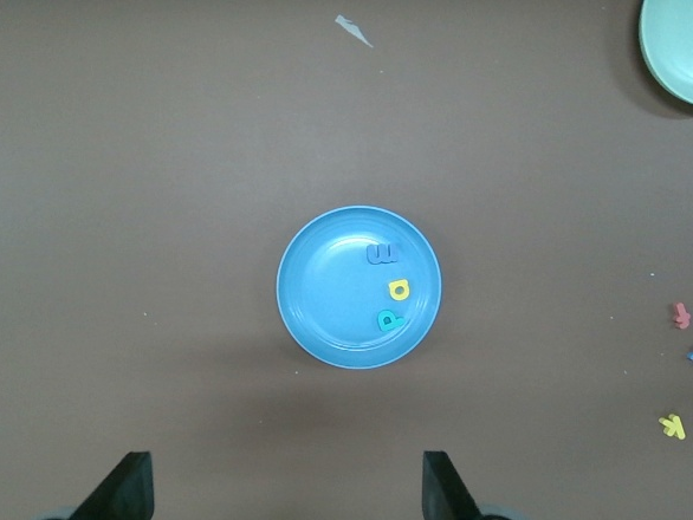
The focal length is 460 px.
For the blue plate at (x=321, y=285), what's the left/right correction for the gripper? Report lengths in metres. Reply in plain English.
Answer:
From here, 0.013 m to the right.
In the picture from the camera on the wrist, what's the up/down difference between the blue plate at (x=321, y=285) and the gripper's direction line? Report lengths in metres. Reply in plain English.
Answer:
Just 0.031 m up.
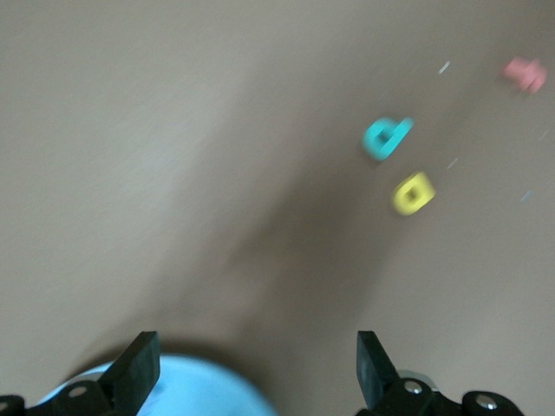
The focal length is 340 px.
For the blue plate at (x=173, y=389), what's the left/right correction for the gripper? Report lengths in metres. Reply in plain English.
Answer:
From here, 0.070 m to the left.
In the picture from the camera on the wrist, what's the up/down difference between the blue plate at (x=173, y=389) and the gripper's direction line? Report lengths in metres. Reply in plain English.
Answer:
Just 0.080 m down.
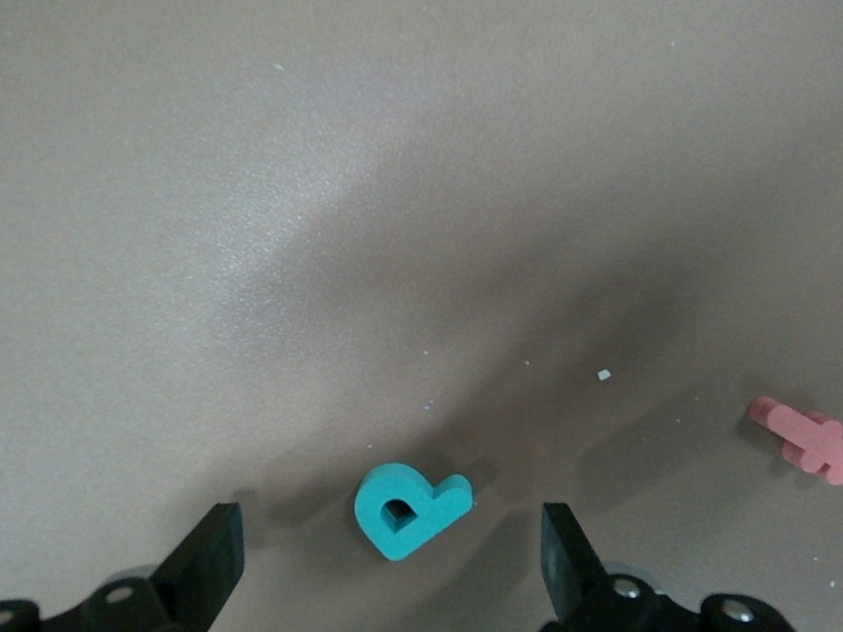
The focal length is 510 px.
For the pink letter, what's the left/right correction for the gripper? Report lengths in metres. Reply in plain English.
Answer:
From here, 0.122 m to the right.
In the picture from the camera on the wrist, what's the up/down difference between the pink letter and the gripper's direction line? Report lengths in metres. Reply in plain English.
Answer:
Just 0.030 m up.
